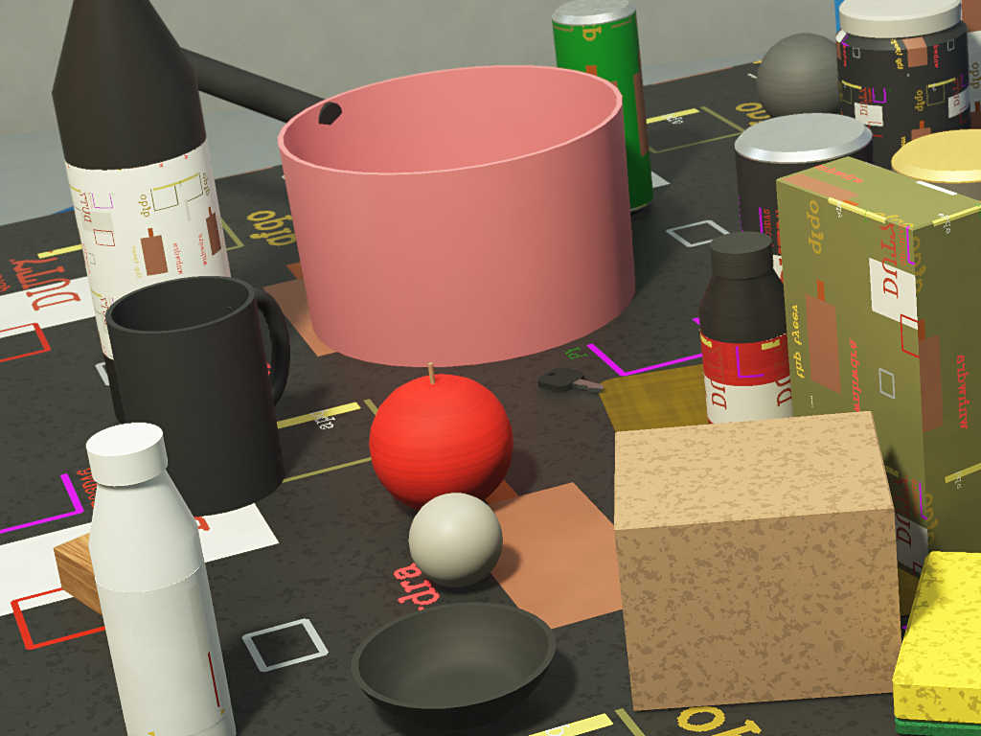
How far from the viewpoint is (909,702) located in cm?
90.3

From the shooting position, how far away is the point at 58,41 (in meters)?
4.207

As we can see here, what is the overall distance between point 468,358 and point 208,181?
17.8 centimetres

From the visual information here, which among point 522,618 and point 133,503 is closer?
point 133,503

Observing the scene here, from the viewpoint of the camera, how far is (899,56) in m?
1.440

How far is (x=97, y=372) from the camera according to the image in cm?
135.8

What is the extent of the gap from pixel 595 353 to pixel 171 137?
10.40 inches

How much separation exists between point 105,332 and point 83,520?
0.418 ft

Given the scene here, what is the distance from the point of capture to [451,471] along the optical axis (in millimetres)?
1102

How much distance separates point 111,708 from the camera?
1002 mm

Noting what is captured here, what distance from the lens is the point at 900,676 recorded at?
90.2cm

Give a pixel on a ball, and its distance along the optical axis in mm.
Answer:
(455, 540), 1041 mm

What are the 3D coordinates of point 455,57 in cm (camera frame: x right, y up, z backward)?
(-6.3, 55.9, -420.8)

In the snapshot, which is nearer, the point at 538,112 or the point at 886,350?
the point at 886,350

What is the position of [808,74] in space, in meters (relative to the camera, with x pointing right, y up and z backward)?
(0.214, 0.198, -1.571)

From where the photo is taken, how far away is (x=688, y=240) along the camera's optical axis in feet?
4.738

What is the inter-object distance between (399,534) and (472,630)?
134mm

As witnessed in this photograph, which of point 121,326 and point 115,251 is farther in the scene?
point 115,251
